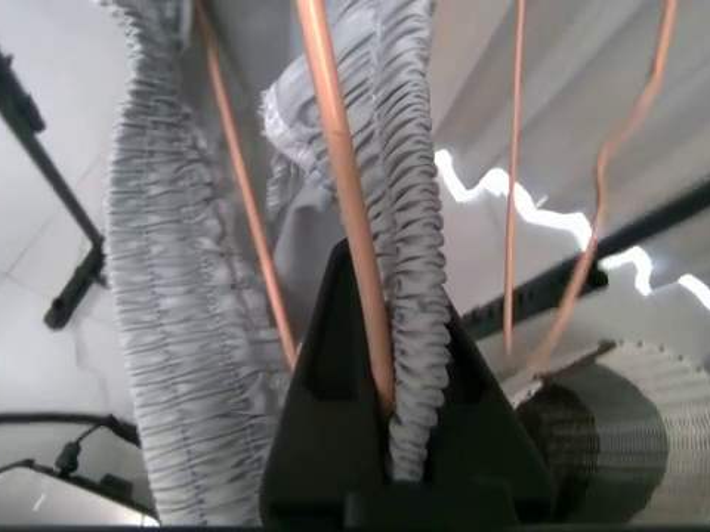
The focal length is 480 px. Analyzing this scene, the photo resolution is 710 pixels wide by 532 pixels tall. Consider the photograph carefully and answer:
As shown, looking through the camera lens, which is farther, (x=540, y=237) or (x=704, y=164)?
(x=540, y=237)

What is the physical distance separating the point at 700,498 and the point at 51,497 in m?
1.035

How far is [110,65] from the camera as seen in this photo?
4.123ft

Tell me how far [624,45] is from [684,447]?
75.8 cm

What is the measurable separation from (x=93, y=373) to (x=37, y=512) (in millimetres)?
373

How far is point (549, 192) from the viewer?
4.390 feet

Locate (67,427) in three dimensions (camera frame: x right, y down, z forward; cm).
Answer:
(-60.2, 33.9, 95.8)

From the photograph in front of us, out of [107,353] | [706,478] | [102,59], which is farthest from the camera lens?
[102,59]

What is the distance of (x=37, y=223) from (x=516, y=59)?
3.676 ft

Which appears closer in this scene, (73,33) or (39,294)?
(39,294)

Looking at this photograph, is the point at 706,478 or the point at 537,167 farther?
the point at 537,167

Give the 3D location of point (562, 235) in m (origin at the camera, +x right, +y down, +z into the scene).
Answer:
(0.602, -0.088, 1.414)

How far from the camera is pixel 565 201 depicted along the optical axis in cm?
134.2

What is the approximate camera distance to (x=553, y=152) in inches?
47.29

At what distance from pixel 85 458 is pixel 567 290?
3.174ft

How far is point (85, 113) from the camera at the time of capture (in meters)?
1.196

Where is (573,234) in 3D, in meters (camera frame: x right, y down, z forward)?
(0.633, -0.092, 1.416)

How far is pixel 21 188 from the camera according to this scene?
1098 mm

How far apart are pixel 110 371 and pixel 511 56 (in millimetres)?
1093

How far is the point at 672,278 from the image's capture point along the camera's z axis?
54.56 inches

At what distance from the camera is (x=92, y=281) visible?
105.8 centimetres

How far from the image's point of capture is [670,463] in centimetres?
91.2

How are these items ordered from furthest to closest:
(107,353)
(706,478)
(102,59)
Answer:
1. (102,59)
2. (107,353)
3. (706,478)
